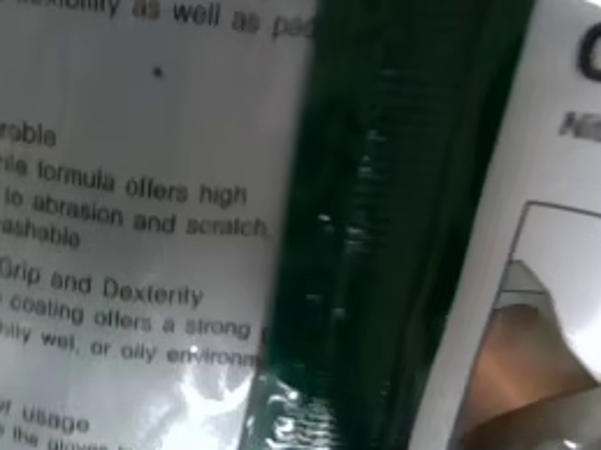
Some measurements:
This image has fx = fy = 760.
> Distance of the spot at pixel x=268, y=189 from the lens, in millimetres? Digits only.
84
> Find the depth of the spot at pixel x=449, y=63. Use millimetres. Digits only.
87
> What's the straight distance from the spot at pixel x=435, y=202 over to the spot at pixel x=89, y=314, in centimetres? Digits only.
4.2
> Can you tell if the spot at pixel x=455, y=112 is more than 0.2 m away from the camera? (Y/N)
N
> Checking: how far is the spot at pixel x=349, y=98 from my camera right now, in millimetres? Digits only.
84
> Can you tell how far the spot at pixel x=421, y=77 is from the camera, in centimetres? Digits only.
8.6
